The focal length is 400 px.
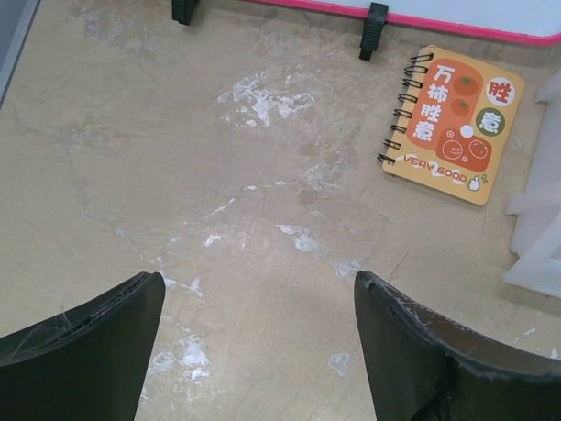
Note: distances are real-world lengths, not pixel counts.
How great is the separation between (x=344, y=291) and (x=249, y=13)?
0.240m

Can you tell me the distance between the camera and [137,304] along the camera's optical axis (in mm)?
117

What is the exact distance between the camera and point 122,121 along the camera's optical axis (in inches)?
12.95

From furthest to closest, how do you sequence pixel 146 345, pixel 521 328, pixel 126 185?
pixel 126 185 > pixel 521 328 > pixel 146 345

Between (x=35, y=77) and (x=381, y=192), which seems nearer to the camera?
(x=381, y=192)

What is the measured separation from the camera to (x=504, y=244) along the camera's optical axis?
289mm

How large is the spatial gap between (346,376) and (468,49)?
0.267 m

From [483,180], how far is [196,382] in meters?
0.261

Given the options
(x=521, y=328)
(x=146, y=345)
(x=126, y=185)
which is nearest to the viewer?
(x=146, y=345)

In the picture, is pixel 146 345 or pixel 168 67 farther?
pixel 168 67

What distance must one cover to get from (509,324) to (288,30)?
283mm

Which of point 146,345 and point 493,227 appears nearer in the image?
point 146,345

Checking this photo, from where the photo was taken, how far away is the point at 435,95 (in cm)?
29.4

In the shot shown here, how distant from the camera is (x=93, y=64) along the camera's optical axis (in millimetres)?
338

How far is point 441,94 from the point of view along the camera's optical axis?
0.294 metres

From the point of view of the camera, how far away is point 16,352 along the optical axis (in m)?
0.071

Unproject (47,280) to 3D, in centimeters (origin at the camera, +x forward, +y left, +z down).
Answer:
(31.9, 19.2, 5.7)

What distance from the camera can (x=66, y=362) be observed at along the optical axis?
78 millimetres

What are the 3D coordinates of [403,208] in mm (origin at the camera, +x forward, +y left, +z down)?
(299, -93, -1)

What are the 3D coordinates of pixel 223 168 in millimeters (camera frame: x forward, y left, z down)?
(316, 46, -34)

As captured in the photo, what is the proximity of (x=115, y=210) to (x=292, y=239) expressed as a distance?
0.147 m

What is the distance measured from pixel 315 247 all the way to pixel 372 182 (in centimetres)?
6.6

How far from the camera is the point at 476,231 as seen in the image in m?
0.292
